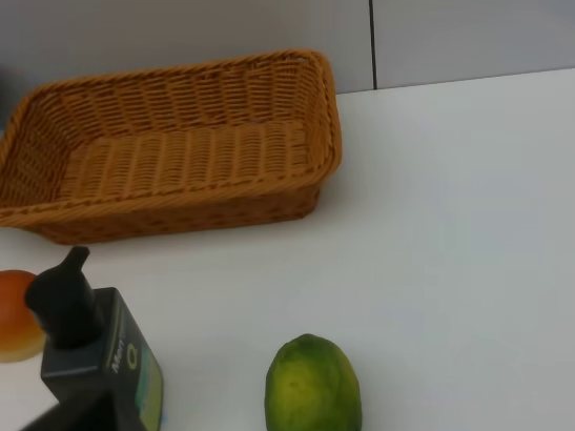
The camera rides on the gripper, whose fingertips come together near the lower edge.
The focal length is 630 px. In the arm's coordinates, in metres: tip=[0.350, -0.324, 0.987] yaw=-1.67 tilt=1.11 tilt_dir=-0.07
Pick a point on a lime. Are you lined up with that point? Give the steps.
Lime: at (312, 399)
Spot straight below the gripper: below the picture
Offset right in the picture ≈ -0.031 m
Offset up in the picture ≈ 0.117 m
Picture right, in the arm's axes = (cos(yaw), sin(yaw)) = (cos(-1.67), sin(-1.67)) = (-0.099, -0.995)
Picture up, in the arm's axes = (-sin(yaw), cos(yaw)) = (0.995, -0.099)
Move = offset right · picture right + offset up · picture up = -0.031 · (-0.099, -0.995) + 0.117 · (0.995, -0.099) = (0.119, 0.019) m
Target = tip + move = (0.350, -0.324) + (0.119, 0.019) = (0.469, -0.305) m
Distance to move = √(0.119² + 0.019²) = 0.121 m
Lined up (within 0.02 m)? 0.121 ≥ 0.02, so no
